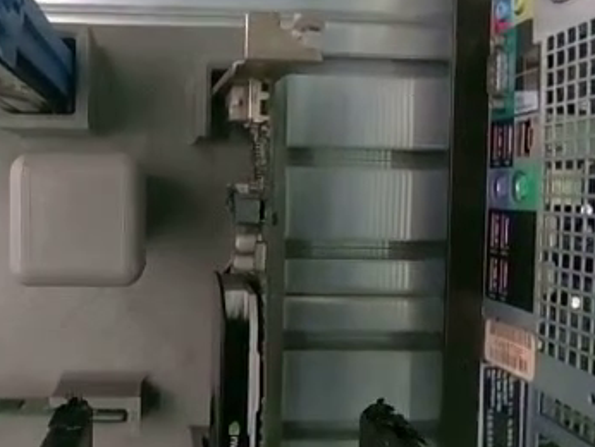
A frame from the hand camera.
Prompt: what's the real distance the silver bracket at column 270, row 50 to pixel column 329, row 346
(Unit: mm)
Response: 168mm.

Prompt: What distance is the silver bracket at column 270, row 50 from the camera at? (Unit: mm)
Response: 165mm.

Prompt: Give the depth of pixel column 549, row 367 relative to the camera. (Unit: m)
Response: 0.248m.

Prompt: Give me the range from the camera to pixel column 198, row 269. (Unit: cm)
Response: 28.4cm.

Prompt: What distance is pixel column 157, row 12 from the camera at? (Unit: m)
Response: 0.283m.

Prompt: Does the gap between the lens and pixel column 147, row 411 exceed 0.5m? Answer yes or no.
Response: No.

